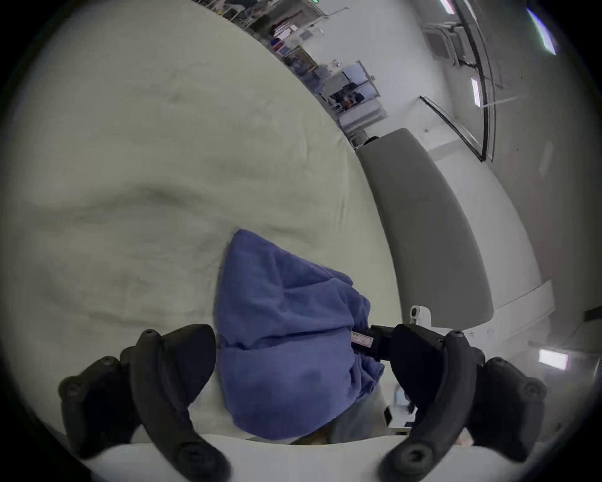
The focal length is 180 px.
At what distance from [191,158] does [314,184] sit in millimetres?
262

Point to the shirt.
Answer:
[287,326]

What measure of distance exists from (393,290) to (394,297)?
3.6cm

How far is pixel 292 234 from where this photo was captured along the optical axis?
0.804 feet

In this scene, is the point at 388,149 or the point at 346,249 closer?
the point at 346,249

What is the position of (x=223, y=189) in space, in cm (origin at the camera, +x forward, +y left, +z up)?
(17.1, 8.2, 5.5)

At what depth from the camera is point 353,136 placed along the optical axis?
234.58 inches

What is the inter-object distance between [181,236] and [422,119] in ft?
30.678

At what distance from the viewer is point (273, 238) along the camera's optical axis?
0.697 ft

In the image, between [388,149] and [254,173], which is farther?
[388,149]

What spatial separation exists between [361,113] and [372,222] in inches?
260.51

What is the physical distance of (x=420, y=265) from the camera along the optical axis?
0.793 metres

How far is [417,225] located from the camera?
2.844 ft

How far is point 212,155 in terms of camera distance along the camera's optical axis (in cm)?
16.9

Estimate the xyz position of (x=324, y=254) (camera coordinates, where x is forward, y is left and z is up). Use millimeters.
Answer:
(302, -39, -21)

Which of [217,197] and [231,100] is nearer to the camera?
[217,197]

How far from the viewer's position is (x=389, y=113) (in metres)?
5.559

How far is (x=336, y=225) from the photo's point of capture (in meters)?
0.390
